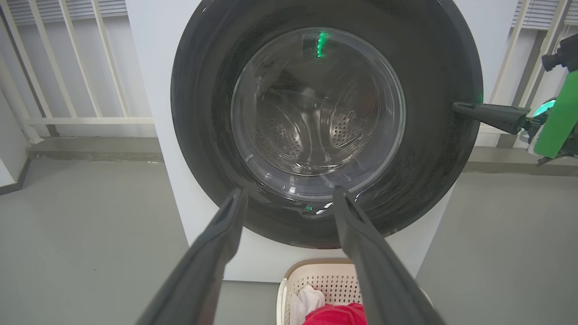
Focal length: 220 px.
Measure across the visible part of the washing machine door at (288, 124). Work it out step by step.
True span ≈ 49.4 cm
Edges: (174, 124), (478, 124)
Span in the image = 478 - 174 = 304 px
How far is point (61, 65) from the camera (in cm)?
122.9
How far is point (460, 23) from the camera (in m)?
0.275
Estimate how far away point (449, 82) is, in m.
0.311
